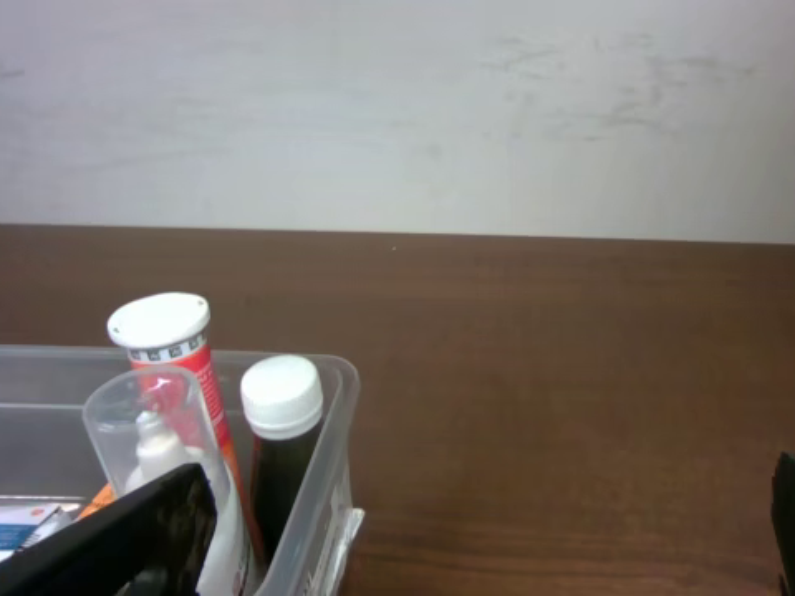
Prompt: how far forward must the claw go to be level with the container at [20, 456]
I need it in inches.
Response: 6.6 inches

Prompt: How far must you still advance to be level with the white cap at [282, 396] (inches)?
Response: 3.8 inches

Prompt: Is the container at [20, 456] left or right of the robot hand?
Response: left

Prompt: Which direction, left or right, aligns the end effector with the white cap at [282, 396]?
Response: left

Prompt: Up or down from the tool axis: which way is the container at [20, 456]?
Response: down

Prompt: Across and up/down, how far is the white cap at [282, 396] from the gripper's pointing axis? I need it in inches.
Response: left 2.8 inches and down 1.9 inches

